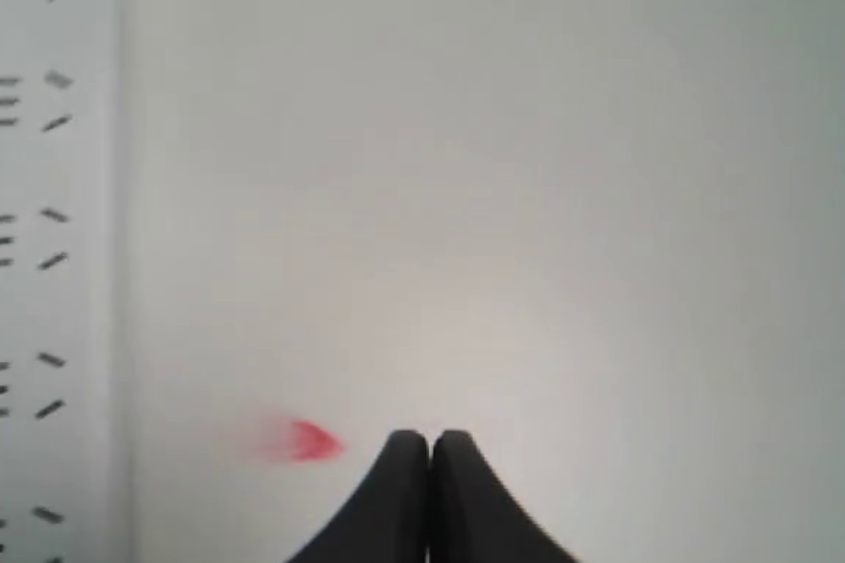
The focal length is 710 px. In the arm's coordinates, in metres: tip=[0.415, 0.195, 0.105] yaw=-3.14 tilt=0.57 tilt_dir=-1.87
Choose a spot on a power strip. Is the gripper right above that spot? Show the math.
Power strip: pixel (29, 335)
Spot straight below the gripper: (347, 485)
Offset right in the image: about -0.095 m
Offset up in the image: about 0.042 m
Image right, in the arm's axes = (cos(yaw), sin(yaw)) = (cos(-3.14), sin(-3.14)) = (-1.000, -0.002)
Image up, in the arm's axes = (-sin(yaw), cos(yaw)) = (0.002, -1.000)
Move = offset right * image right + offset up * image up = -0.095 * (-1.000, -0.002) + 0.042 * (0.002, -1.000) = (0.095, -0.042) m
New position = tip + move = (0.415, 0.195) + (0.095, -0.042) = (0.510, 0.153) m
Length of the move = sqrt(0.095^2 + (-0.042)^2) = 0.104 m
Lined up (within 0.02 m)? 0.104 >= 0.02, so no
